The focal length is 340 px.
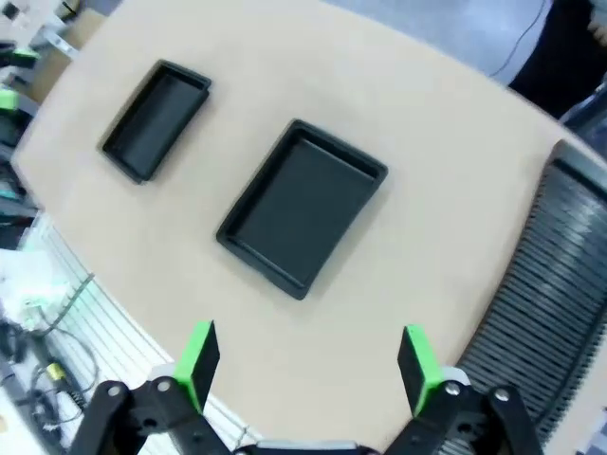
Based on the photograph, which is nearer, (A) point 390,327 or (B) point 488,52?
(A) point 390,327

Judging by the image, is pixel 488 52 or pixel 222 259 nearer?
pixel 222 259

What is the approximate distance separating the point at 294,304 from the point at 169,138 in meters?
0.298

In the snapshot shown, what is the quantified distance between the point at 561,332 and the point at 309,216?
14.13 inches

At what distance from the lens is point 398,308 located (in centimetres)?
39.1

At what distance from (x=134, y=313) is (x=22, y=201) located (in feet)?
5.692

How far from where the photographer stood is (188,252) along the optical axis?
0.454 meters

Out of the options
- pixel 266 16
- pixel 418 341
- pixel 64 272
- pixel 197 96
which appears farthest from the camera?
pixel 64 272

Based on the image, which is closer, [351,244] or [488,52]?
[351,244]

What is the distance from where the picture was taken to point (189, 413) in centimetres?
8.2

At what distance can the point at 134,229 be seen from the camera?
478mm

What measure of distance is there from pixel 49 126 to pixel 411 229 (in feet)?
2.458

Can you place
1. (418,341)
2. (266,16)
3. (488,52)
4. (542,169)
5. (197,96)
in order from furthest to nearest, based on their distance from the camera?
(488,52), (266,16), (197,96), (542,169), (418,341)

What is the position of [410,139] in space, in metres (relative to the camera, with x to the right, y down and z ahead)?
(0.140, -0.126, 0.420)

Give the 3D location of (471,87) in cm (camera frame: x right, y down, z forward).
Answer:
(24.1, -21.2, 41.3)

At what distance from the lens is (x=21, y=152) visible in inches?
23.06

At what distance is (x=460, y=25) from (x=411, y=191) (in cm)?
157.1

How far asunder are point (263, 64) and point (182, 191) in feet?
0.762

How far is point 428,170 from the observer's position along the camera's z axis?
0.409 meters

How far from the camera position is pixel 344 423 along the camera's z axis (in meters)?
0.379

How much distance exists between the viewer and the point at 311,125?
1.351 ft

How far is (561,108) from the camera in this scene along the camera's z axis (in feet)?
2.871

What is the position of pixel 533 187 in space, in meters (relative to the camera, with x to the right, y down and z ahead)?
(0.307, -0.064, 0.377)
